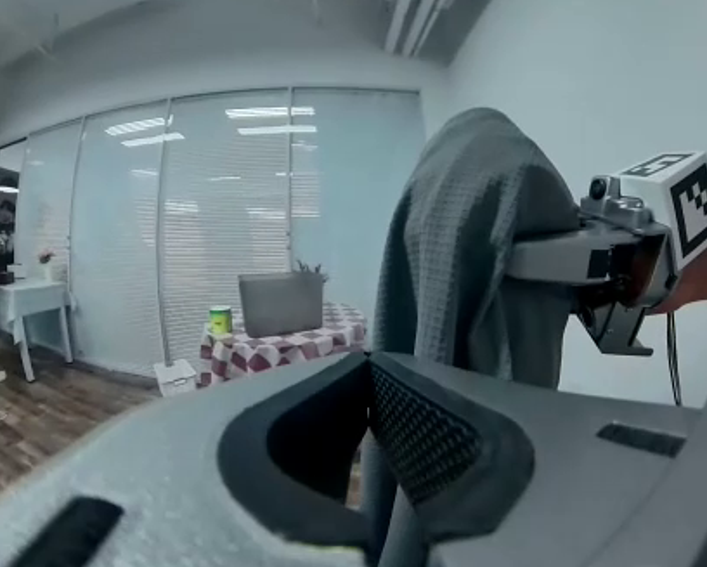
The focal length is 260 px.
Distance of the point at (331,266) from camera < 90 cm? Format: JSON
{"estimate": false}
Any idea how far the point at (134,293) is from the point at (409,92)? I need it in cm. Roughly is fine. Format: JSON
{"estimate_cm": 287}
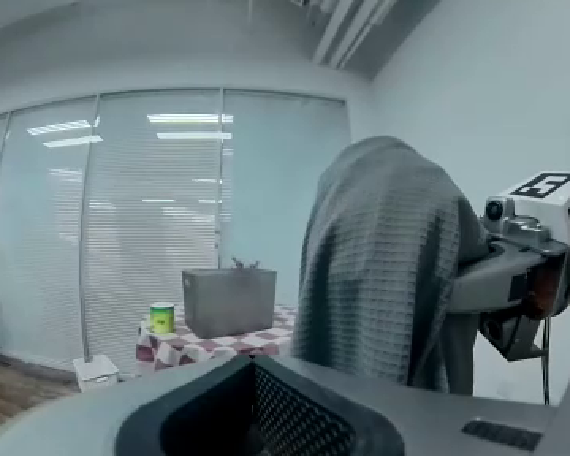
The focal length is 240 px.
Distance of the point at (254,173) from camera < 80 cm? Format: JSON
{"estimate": false}
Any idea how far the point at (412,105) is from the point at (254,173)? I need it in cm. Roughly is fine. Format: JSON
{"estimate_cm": 131}
